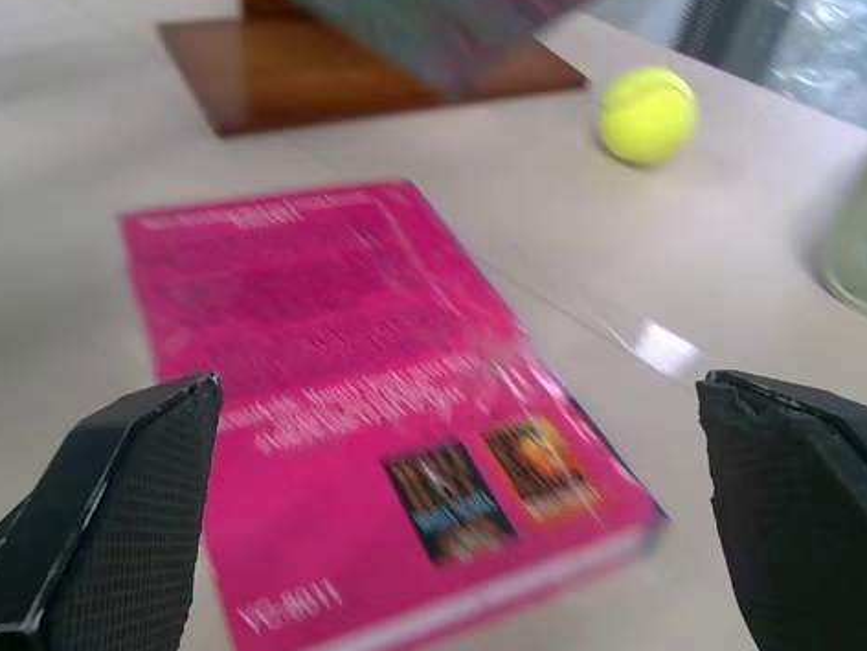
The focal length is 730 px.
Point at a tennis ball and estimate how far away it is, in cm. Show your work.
Pixel: (649, 114)
Edge pixels: (597, 116), (698, 116)
Size in the image = 698 - 597 = 101 px
Real size: about 6.1 cm
Depth = focal length * real size / size in the image = 730 * 6.1 / 101 = 44.1 cm
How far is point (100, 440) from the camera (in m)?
0.07
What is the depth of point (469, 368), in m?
0.29
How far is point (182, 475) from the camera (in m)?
0.09
